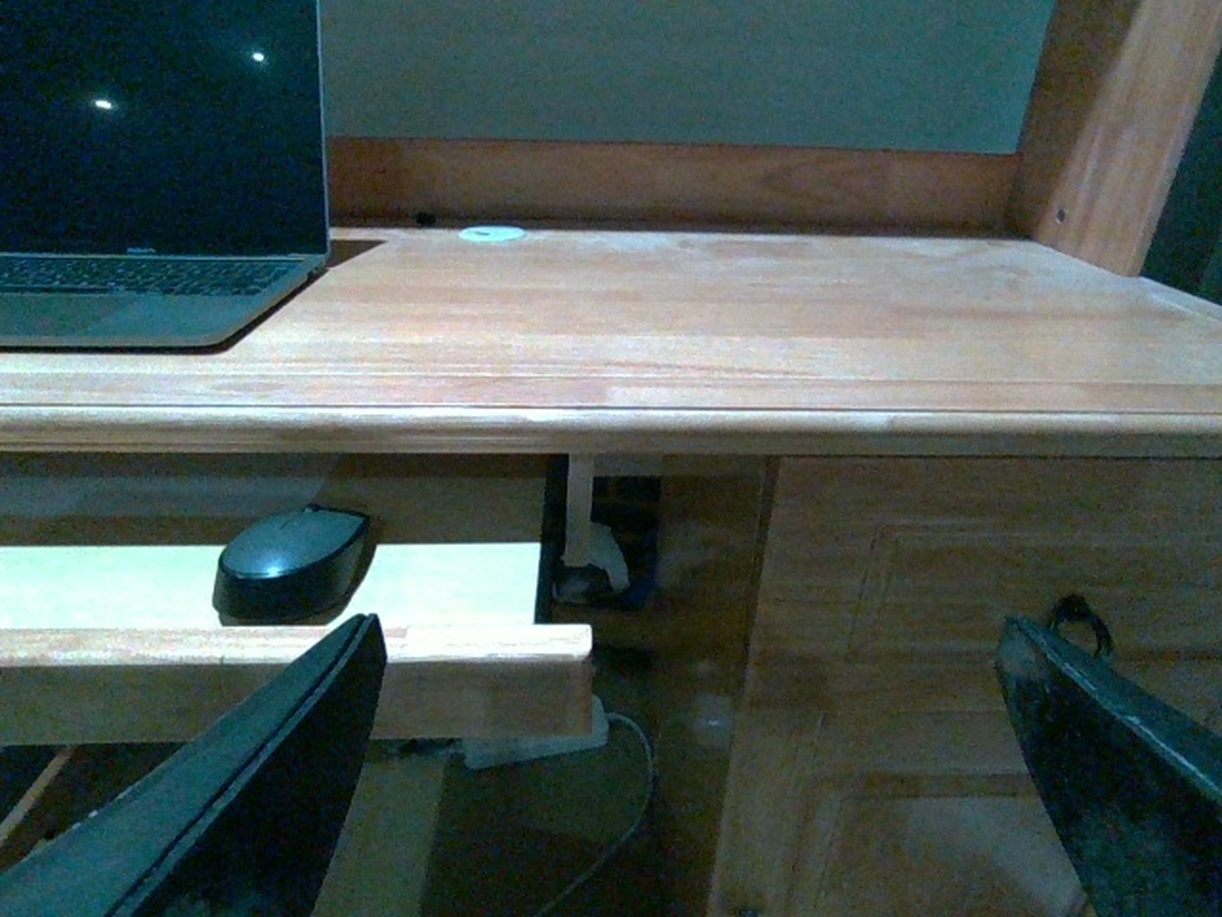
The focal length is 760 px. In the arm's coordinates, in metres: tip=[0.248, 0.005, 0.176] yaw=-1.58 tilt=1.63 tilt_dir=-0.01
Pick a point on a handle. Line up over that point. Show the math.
Handle: pixel (1077, 623)
Spot straight below the gripper: below the picture
Offset right in the picture ≈ 0.263 m
Offset up in the picture ≈ 0.280 m
Picture right, in the arm's axes = (cos(yaw), sin(yaw)) = (cos(-1.58), sin(-1.58)) = (-0.009, -1.000)
Picture up, in the arm's axes = (-sin(yaw), cos(yaw)) = (1.000, -0.009)
Move = offset right · picture right + offset up · picture up = 0.263 · (-0.009, -1.000) + 0.280 · (1.000, -0.009) = (0.278, -0.266) m
Target = tip + move = (0.248, 0.005) + (0.278, -0.266) = (0.526, -0.261) m
Distance to move = √(0.278² + (-0.266)²) = 0.385 m
Lined up before moving (within 0.02 m)? 0.385 ≥ 0.02, so no
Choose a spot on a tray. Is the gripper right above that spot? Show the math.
Tray: pixel (457, 585)
Spot straight below the gripper: below the picture
Offset right in the picture ≈ -0.087 m
Offset up in the picture ≈ 0.223 m
Picture right, in the arm's axes = (cos(yaw), sin(yaw)) = (cos(-1.58), sin(-1.58)) = (-0.009, -1.000)
Picture up, in the arm's axes = (-sin(yaw), cos(yaw)) = (1.000, -0.009)
Move = offset right · picture right + offset up · picture up = -0.087 · (-0.009, -1.000) + 0.223 · (1.000, -0.009) = (0.224, 0.085) m
Target = tip + move = (0.248, 0.005) + (0.224, 0.085) = (0.472, 0.090) m
Distance to move = √(0.224² + 0.085²) = 0.240 m
Lined up (within 0.02 m)? 0.240 ≥ 0.02, so no
